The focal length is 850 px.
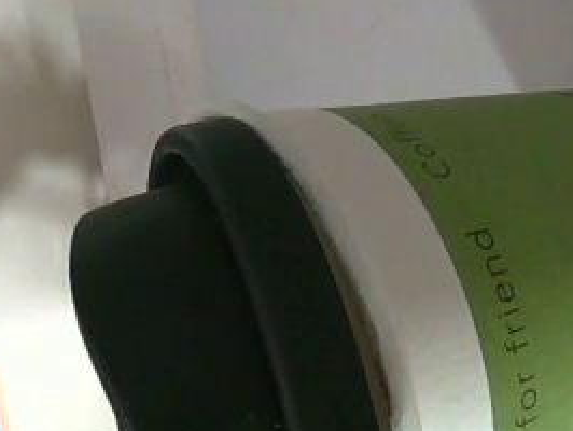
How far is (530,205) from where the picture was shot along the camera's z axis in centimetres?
12.1

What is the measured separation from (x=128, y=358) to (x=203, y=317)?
0.034 ft

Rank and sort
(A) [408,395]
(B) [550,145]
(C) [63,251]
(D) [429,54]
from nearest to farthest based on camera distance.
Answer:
(A) [408,395]
(B) [550,145]
(D) [429,54]
(C) [63,251]

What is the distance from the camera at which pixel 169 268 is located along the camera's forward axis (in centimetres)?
10.8

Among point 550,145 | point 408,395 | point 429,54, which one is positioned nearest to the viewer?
point 408,395

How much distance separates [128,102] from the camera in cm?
58.1

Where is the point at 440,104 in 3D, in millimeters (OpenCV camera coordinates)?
(25, -18, 140)

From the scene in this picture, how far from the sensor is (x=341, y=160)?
0.114m

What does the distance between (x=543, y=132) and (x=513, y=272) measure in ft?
0.104

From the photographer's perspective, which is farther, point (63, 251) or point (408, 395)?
point (63, 251)

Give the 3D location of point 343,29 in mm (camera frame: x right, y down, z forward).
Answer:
(20, -66, 305)

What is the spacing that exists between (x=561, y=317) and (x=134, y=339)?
0.189 ft

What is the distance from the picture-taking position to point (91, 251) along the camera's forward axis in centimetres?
11.3

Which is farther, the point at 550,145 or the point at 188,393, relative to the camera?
the point at 550,145

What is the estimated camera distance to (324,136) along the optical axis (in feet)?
0.385

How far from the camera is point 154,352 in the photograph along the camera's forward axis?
4.07 inches

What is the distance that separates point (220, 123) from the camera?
120mm

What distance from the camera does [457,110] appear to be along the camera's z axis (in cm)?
13.7

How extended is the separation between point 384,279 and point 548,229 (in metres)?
0.031

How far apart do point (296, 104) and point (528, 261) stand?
9.63 inches

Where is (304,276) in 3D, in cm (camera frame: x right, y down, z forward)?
(0.2, 0.8, 10.2)
